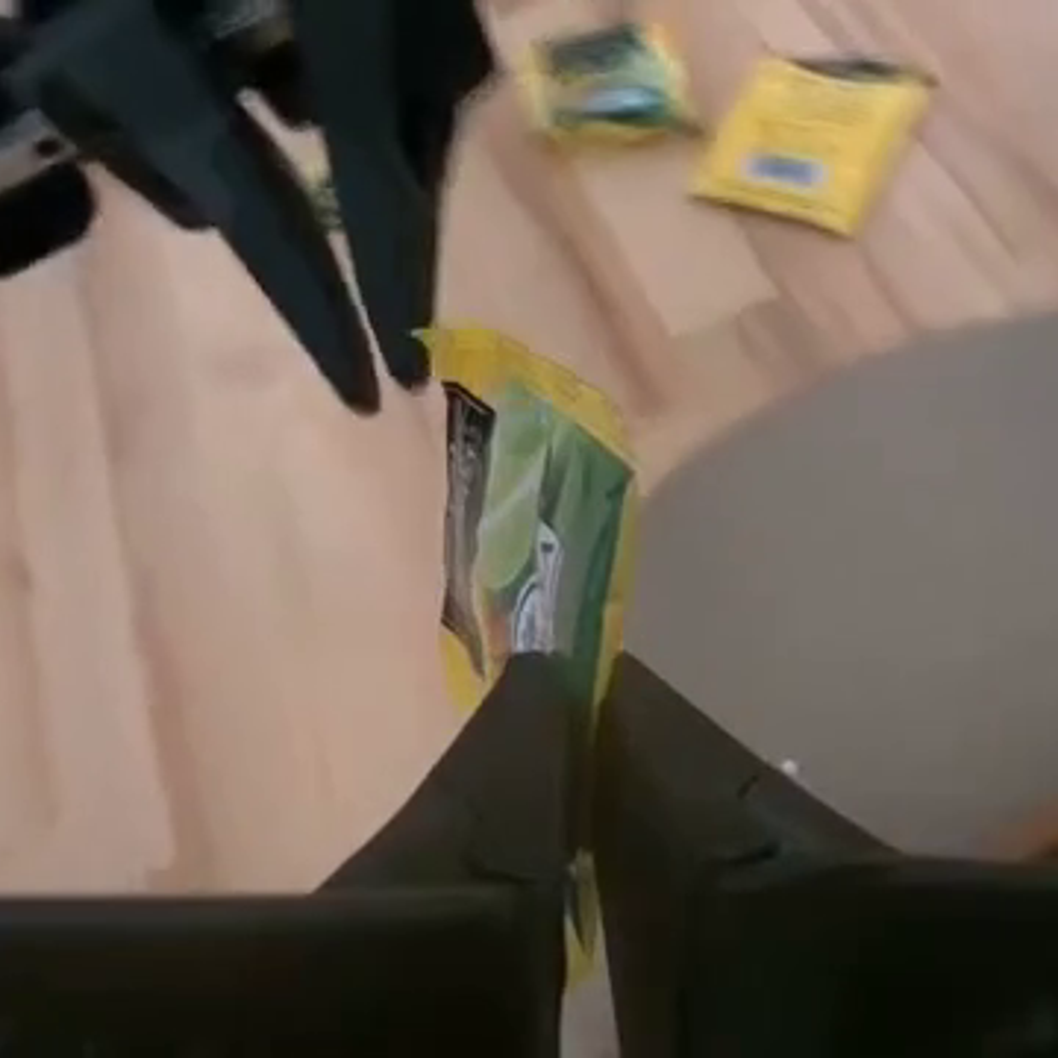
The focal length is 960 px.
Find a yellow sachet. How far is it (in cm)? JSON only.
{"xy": [824, 116], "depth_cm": 36.0}
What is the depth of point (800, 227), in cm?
35.0
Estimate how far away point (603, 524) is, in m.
0.10
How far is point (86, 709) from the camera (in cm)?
36.9
